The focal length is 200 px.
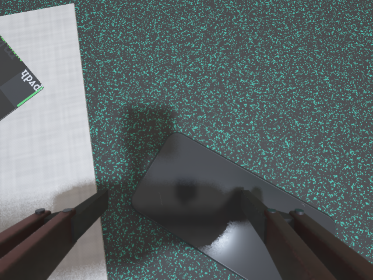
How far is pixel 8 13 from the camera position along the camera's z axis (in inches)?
8.29

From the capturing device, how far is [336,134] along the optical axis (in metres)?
0.181

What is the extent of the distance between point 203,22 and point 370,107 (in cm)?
18.2

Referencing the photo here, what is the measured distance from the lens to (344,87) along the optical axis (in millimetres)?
192

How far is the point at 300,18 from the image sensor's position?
0.688 ft

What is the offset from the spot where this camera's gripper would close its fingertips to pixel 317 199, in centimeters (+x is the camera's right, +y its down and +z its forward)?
(12.0, 0.5, 1.5)

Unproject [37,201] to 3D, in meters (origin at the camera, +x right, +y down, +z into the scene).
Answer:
(-0.124, 0.051, 0.166)

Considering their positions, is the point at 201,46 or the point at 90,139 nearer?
the point at 90,139

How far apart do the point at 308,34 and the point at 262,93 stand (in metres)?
0.086

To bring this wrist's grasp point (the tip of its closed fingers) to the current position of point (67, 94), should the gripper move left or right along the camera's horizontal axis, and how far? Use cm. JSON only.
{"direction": "left", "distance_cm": 10.4}

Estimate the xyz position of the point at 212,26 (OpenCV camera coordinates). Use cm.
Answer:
(2.7, -11.9, 20.7)

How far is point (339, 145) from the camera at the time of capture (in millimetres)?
179

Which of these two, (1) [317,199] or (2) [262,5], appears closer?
(1) [317,199]

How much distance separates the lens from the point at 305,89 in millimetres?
191

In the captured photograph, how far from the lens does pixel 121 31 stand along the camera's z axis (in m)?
0.206

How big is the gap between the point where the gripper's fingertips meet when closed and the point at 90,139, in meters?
0.093

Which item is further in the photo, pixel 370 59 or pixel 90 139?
pixel 370 59

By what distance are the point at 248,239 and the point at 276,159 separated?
2.78 inches

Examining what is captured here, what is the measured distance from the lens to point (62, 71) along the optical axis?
19.3cm

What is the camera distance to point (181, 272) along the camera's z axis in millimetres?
155

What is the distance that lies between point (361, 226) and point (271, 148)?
9.4cm

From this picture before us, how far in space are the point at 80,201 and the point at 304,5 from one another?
0.294m

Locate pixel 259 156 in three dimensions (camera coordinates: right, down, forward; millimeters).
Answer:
(64, 14, 176)

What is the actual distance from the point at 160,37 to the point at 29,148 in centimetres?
16.1
